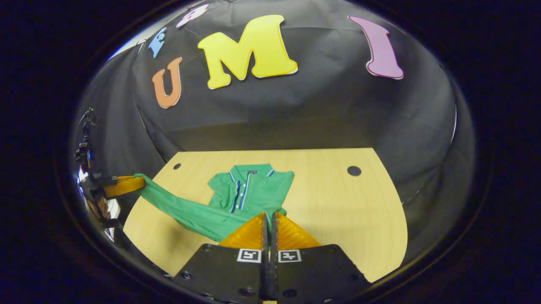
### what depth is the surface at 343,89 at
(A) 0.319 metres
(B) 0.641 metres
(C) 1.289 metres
(A)

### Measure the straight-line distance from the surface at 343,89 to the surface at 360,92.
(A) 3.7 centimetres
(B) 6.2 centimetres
(B)

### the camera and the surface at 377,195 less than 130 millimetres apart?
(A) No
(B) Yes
(A)

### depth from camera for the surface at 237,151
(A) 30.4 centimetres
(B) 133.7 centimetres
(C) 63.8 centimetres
(C)

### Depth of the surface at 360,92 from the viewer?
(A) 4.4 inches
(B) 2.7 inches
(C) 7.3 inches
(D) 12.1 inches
(D)

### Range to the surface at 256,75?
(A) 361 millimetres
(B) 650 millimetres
(A)

